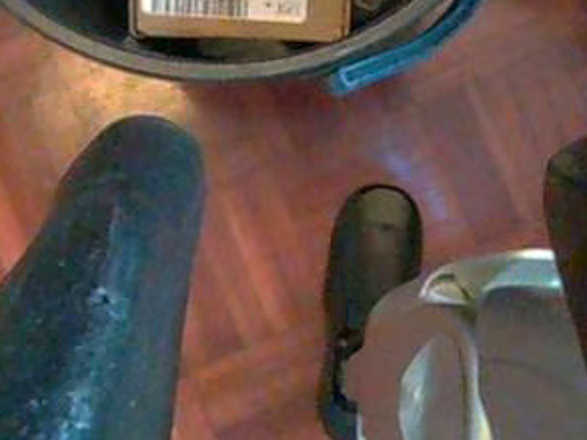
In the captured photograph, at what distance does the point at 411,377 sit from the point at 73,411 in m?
0.259

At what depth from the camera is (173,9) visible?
46.7 cm

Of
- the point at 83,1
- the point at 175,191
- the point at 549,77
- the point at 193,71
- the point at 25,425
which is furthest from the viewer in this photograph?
the point at 549,77

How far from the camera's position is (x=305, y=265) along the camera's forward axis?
2.136 ft

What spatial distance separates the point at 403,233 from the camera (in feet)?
2.080

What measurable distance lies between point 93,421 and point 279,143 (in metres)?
0.588

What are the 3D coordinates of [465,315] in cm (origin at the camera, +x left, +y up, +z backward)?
(-5.9, -3.2, -28.1)

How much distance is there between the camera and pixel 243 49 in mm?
484

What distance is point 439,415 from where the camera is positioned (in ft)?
0.948

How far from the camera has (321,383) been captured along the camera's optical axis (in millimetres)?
653

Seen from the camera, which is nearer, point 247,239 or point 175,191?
point 175,191

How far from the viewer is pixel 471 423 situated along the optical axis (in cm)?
26.9

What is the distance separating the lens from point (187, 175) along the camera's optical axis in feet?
0.299

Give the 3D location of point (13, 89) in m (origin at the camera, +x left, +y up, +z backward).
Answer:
(0.227, 0.107, -0.650)

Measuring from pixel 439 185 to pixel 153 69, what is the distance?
0.344 meters

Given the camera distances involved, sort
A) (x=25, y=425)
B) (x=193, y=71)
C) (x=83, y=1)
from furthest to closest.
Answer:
(x=83, y=1) → (x=193, y=71) → (x=25, y=425)

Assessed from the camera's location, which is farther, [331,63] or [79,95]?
[79,95]

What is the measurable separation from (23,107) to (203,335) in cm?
23.4

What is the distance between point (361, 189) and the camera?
0.643 meters

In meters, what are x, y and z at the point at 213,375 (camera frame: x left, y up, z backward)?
(0.064, -0.121, -0.661)

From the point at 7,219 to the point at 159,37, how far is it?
0.844ft

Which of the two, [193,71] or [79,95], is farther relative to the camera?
[79,95]

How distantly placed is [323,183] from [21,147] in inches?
9.65
